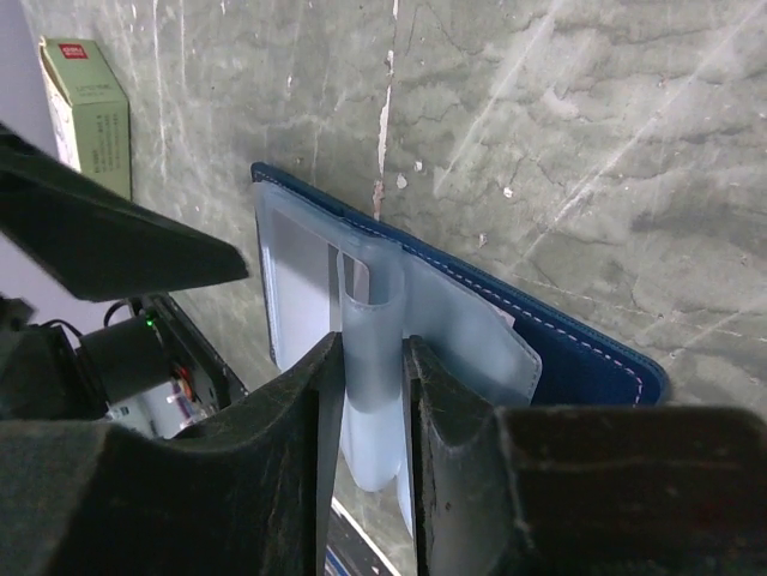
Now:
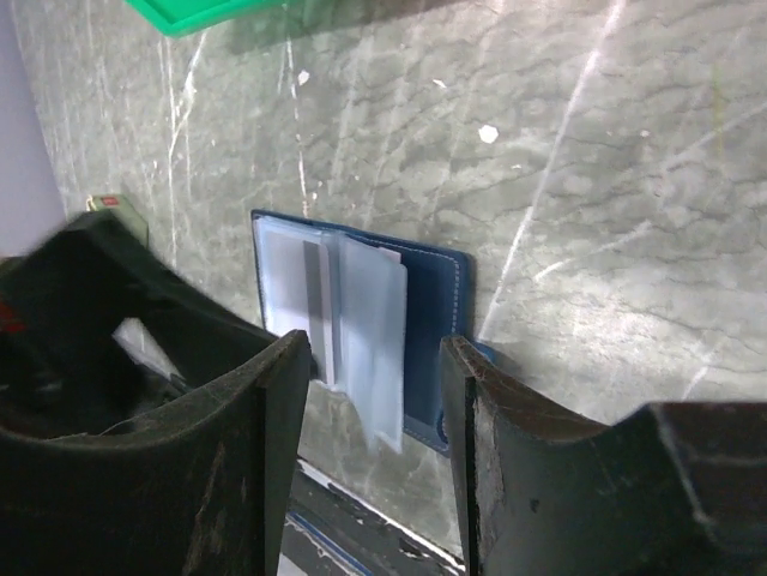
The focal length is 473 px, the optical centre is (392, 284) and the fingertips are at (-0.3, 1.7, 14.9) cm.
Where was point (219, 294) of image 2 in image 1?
[222, 237]
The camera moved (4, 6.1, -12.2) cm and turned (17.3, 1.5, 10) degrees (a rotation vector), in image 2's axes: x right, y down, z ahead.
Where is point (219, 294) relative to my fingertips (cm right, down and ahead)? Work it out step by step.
Same point in image 1: (222, 237)
Lens distortion: small
Corrected for the turn = (222, 237) rotated by (-17.3, -1.5, -10) degrees = (210, 414)
Parallax in y = 414 - 294 = 120 px
Pixels from centre = 414 - 284 = 130 px
Depth = (focal length · move down - pixels from centre · move ahead) / parallax = (473 · 6.1 - 130 · (-12.2)) / 120 = (2885.3 - (-1586)) / 120 = 4471.3 / 120 = 37.3 cm
Right of the camera = (x - centre x) · depth / focal length = (219 - 392) · 37.3 / 473 = -13.6 cm
Down from the camera = (y - centre y) · depth / focal length = (294 - 284) · 37.3 / 473 = 0.8 cm
Offset = (right, down, depth) - fingertips = (-13.6, 0.8, 37.3) - (-0.3, 1.7, 14.9) = (-13.3, -0.9, 22.4) cm
If I closed now, would that point be between the fingertips? no
